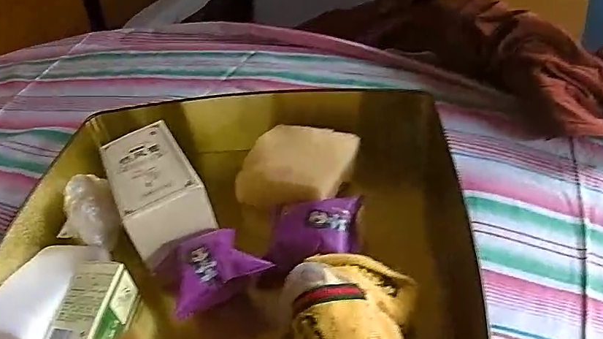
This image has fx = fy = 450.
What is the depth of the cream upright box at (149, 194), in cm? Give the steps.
Actual span ≈ 5.1 cm
Opposite edges: (118, 210), (195, 172)
Span in pixels = √((195 − 118)² + (210 − 172)²) = 86 px
Depth = focal length × actual span / span in pixels = 450 × 5.1 / 86 = 26.7 cm
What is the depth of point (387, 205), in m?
0.30
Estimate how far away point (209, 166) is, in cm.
34.8
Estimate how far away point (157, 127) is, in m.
0.31
